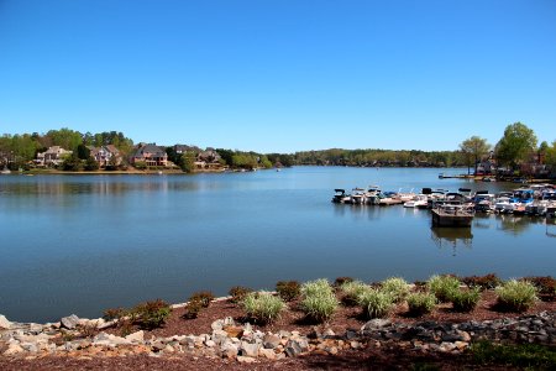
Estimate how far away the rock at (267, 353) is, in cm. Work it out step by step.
Opposite edges: (258, 352), (276, 354)
Real span ≈ 34.5 cm
Span in the image = sqrt((276 - 258)^2 + (354 - 352)^2) = 18 px
Focal length ≈ 460 px
Depth = focal length * real span / span in the image = 460 * 34.5 / 18 = 881.7 cm
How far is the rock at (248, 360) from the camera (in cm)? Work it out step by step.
Opposite edges: (236, 359), (257, 360)
Real span ≈ 38.3 cm
Span in the image = sqrt((257 - 236)^2 + (360 - 359)^2) = 21 px
Depth = focal length * real span / span in the image = 460 * 38.3 / 21 = 839.0 cm
